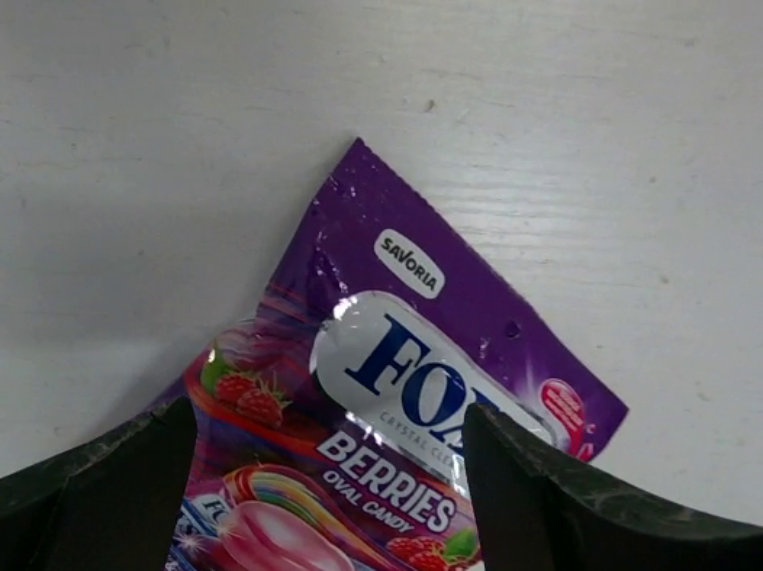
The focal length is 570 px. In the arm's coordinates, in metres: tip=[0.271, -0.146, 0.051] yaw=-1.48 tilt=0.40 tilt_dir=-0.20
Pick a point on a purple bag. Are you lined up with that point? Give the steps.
Purple bag: pixel (401, 418)
Going straight down, the gripper lands at: (323, 404)
Offset right in the image ≈ 0.021 m
Offset up in the image ≈ -0.008 m
Image right, in the arm's axes = (cos(yaw), sin(yaw)) = (cos(-1.48), sin(-1.48)) = (0.091, -0.996)
Image up, in the arm's axes = (-sin(yaw), cos(yaw)) = (0.996, 0.091)
Move = offset right × image right + offset up × image up = 0.021 × (0.091, -0.996) + (-0.008) × (0.996, 0.091) = (-0.006, -0.022) m
Target = tip + move = (0.271, -0.146) + (-0.006, -0.022) = (0.265, -0.168) m
Length of the move = √((-0.006)² + (-0.022)²) = 0.023 m
Lined up (within 0.02 m)? 0.023 ≥ 0.02, so no
